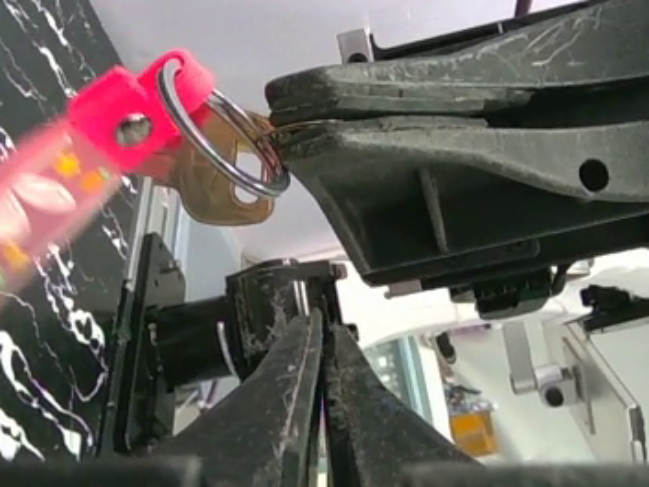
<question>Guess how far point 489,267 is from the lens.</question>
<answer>20.9 cm.</answer>
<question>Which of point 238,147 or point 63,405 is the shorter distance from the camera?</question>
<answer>Point 238,147.</answer>
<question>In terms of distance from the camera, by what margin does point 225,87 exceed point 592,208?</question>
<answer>52.3 cm.</answer>
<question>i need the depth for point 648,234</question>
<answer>20.2 cm.</answer>
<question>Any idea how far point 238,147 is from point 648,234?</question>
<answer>13.0 cm.</answer>
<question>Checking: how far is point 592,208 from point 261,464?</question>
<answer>13.8 cm.</answer>
